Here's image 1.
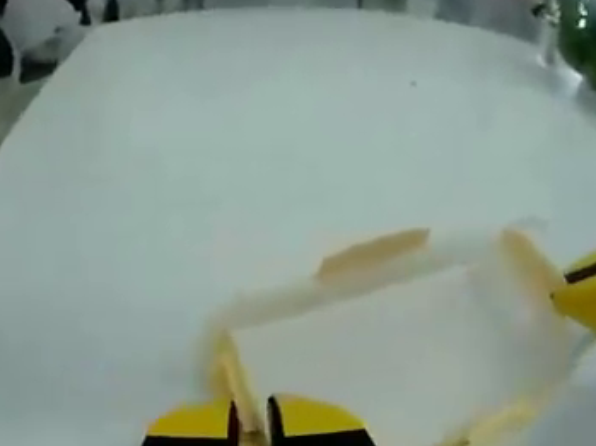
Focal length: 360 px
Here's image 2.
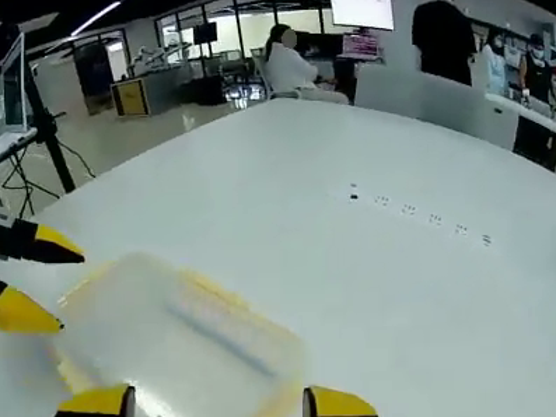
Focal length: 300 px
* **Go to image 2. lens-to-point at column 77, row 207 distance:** 43.9 cm.
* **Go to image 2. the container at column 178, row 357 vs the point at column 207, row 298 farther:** The point at column 207, row 298.
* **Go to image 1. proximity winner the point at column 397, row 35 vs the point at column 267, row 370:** The point at column 267, row 370.
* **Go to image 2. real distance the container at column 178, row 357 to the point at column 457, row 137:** 88.8 cm.
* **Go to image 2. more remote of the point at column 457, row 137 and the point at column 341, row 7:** The point at column 341, row 7.
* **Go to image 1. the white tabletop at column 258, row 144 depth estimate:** 29.9 cm.
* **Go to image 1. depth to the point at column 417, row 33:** 74.6 cm.
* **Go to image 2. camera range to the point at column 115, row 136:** 327.4 cm.
